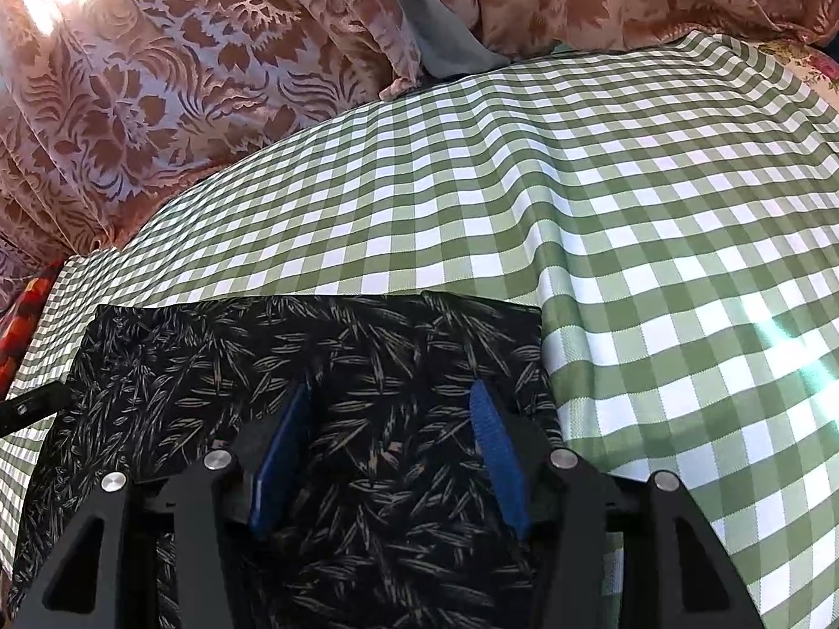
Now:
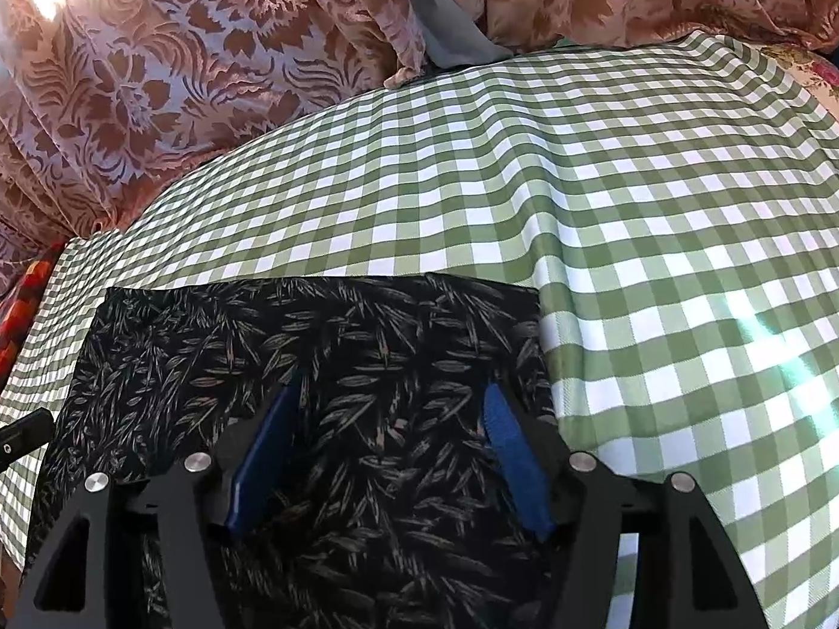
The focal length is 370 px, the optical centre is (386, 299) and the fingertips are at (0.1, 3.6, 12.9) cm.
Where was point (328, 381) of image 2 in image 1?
[319, 407]
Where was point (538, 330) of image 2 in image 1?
[540, 352]
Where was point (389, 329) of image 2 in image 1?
[384, 352]
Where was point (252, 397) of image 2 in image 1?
[240, 420]
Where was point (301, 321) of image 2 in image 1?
[292, 343]
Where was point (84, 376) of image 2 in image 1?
[73, 395]
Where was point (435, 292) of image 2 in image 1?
[432, 313]
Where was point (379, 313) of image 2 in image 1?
[374, 336]
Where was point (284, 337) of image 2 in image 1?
[274, 359]
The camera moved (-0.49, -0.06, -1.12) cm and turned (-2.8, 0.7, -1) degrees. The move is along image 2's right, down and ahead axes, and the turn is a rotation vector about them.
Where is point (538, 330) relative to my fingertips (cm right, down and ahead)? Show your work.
Match in image 1: (540, 352)
Lens distortion: small
With the camera's turn undone = (540, 352) rotated by (2.8, -0.7, 1) degrees = (533, 336)
Disparity in y = 336 - 330 = 6 px, too small to triangulate
Depth: about 13.5 cm
Right of the camera: about 5.9 cm
Down from the camera: about 1.2 cm
From the fingertips = (right, down, depth) - fingertips = (5.9, 1.2, 13.5) - (0.1, 3.6, 12.9) = (5.8, -2.4, 0.6) cm
Between the fingers? no
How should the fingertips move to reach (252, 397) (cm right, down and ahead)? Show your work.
Match in image 1: (240, 420)
Lens distortion: too large to triangulate
Depth: about 14.4 cm
Right of the camera: about -5.6 cm
Down from the camera: about 4.1 cm
From the fingertips = (right, down, depth) - fingertips = (-5.6, 4.1, 14.4) - (0.1, 3.6, 12.9) = (-5.7, 0.5, 1.5) cm
Between the fingers? no
